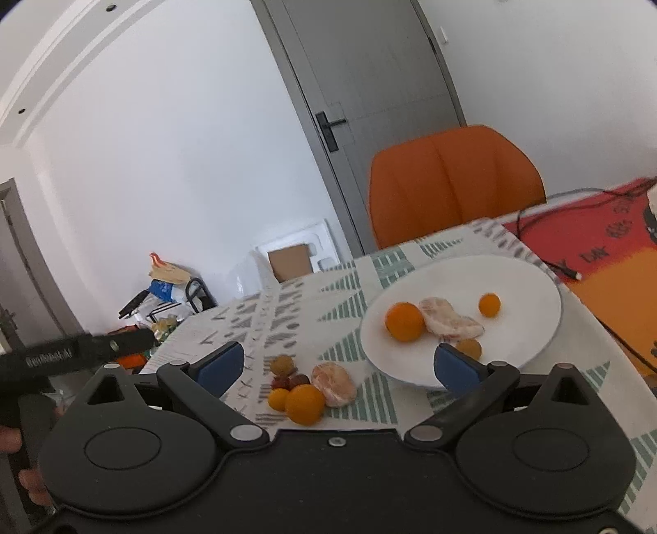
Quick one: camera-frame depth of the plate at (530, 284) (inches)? Approx. 10.8 in
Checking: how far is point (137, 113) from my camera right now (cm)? Approx. 147.8 cm
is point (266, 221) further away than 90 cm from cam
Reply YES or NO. YES
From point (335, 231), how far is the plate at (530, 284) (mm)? Approx. 1549 mm
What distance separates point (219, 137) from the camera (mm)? Approx. 1573 mm
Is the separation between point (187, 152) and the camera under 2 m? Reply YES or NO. YES
